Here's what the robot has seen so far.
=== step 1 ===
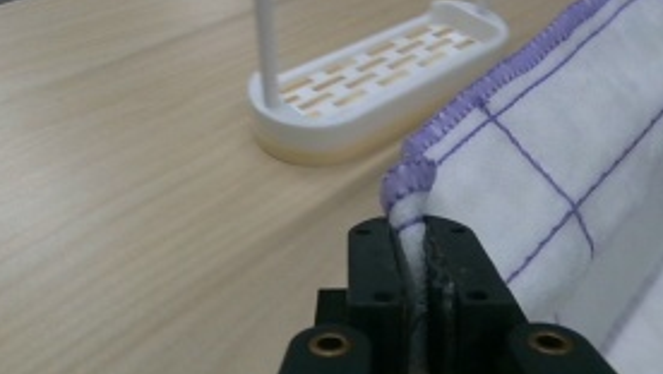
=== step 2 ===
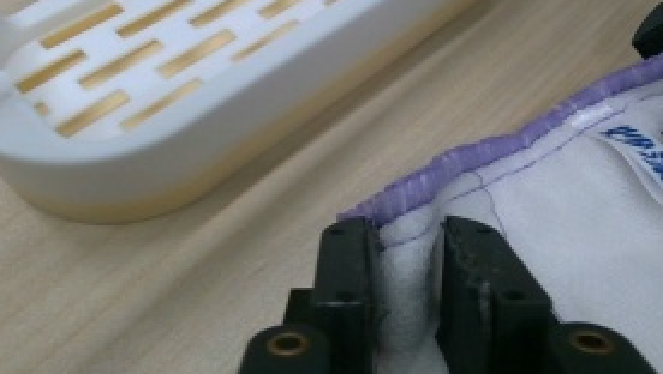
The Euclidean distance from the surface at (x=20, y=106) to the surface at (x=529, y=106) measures 5in.
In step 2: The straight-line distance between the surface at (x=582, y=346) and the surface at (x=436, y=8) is 4in.
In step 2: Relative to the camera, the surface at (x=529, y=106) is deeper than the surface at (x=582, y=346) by 3in.
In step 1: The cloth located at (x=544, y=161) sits 5in from the camera.
